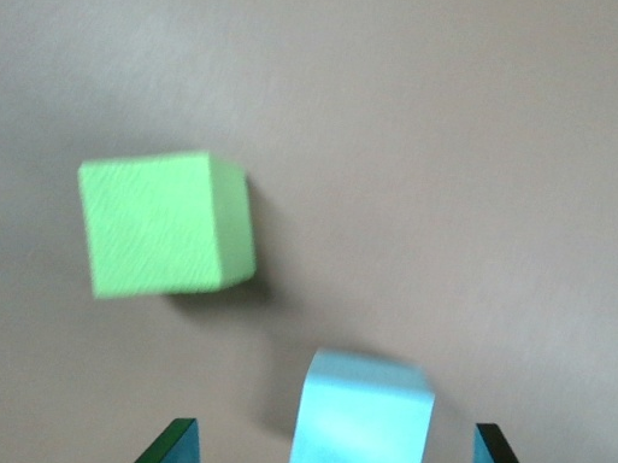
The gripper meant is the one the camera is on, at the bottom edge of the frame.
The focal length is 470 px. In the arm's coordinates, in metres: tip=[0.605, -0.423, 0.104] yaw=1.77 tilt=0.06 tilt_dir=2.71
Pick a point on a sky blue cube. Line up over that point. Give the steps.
Sky blue cube: pixel (359, 433)
Spot straight below the gripper: (340, 400)
Error right in the image ≈ 0.009 m
Error up in the image ≈ -0.016 m
Image right, in the arm's axes = (cos(yaw), sin(yaw)) = (cos(1.77), sin(1.77)) = (-0.198, 0.980)
Image up, in the arm's axes = (-sin(yaw), cos(yaw)) = (-0.980, -0.198)
Move = error right * image right + error up * image up = 0.009 * (-0.198, 0.980) + (-0.016) * (-0.980, -0.198) = (0.014, 0.012) m
Goal = tip + move = (0.605, -0.423) + (0.014, 0.012) = (0.619, -0.411) m
Distance to move = sqrt(0.014^2 + 0.012^2) = 0.018 m
Lined up before the move (within 0.02 m)? 0.018 < 0.02, so yes
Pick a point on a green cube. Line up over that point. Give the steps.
Green cube: pixel (164, 224)
Spot straight below the gripper: (340, 400)
Error right in the image ≈ -0.077 m
Error up in the image ≈ 0.082 m
Image right, in the arm's axes = (cos(yaw), sin(yaw)) = (cos(1.77), sin(1.77)) = (-0.198, 0.980)
Image up, in the arm's axes = (-sin(yaw), cos(yaw)) = (-0.980, -0.198)
Move = error right * image right + error up * image up = -0.077 * (-0.198, 0.980) + 0.082 * (-0.980, -0.198) = (-0.065, -0.092) m
Goal = tip + move = (0.605, -0.423) + (-0.065, -0.092) = (0.540, -0.515) m
Distance to move = sqrt((-0.065)^2 + (-0.092)^2) = 0.113 m
Lined up before the move (within 0.02 m)? 0.113 >= 0.02, so no
